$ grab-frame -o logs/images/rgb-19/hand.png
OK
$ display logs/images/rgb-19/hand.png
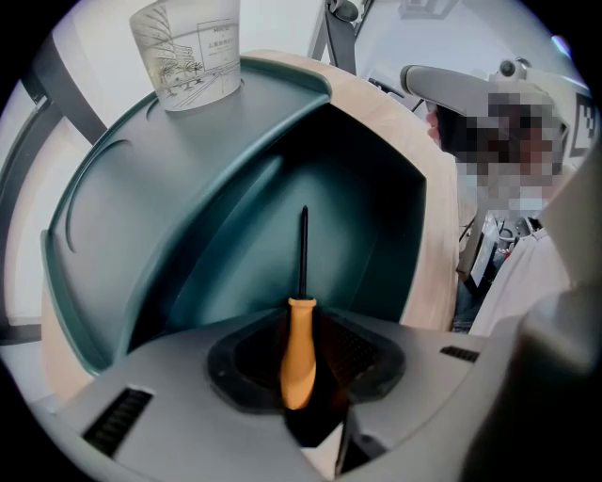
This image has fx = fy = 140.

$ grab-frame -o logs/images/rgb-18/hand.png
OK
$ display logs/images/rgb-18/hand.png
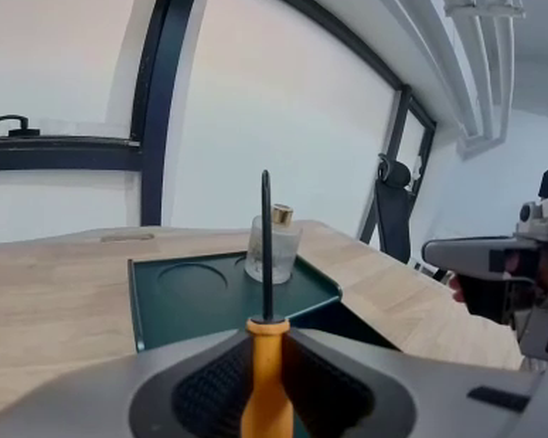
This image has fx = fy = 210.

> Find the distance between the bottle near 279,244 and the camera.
250mm
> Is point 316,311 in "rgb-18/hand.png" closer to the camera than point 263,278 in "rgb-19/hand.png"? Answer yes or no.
no
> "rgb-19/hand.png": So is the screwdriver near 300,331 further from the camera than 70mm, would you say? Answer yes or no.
yes
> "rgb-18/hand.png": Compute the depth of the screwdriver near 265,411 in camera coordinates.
91mm
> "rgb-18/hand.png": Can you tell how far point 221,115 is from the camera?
800mm
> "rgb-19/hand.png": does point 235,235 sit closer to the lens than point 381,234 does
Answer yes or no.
yes
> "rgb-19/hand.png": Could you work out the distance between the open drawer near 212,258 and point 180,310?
51mm
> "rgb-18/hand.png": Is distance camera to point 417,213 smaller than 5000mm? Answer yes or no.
yes
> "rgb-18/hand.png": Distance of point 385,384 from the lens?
53mm
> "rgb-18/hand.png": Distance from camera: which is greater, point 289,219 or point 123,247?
point 123,247
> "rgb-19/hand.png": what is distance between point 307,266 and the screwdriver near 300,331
52mm
